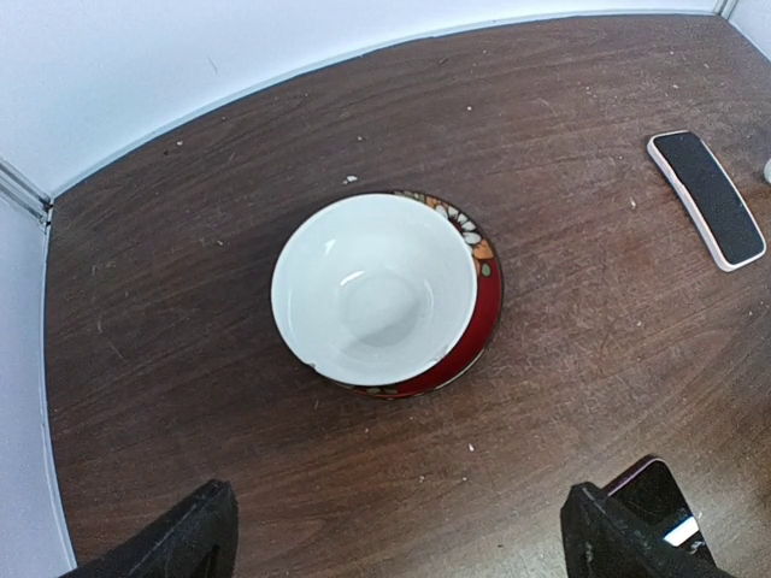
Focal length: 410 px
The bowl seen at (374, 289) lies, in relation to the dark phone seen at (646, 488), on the left side of it in the image.
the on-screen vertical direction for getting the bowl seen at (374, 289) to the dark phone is down
